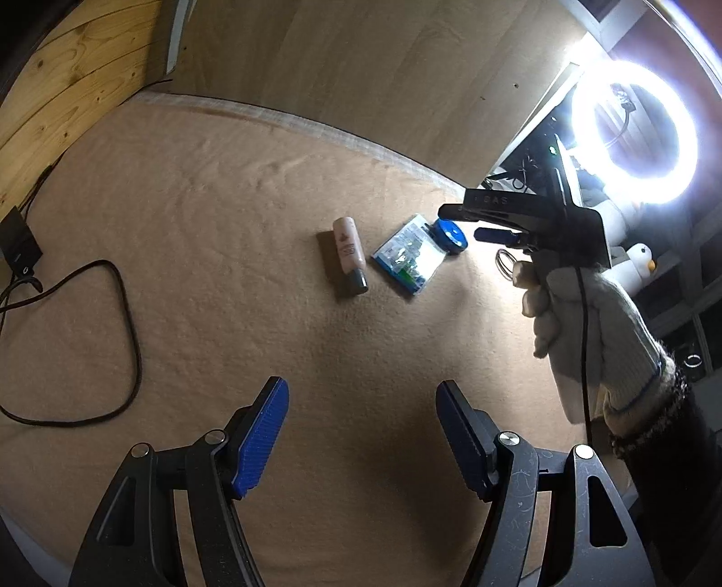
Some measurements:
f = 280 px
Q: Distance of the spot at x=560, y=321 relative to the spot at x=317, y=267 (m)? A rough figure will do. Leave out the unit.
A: 0.21
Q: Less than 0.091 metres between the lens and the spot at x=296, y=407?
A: No
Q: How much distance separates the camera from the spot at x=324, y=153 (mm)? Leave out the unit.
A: 307
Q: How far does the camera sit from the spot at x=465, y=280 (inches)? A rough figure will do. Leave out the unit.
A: 12
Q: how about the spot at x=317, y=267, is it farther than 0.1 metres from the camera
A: Yes
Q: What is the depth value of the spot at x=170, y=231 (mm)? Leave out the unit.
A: 186
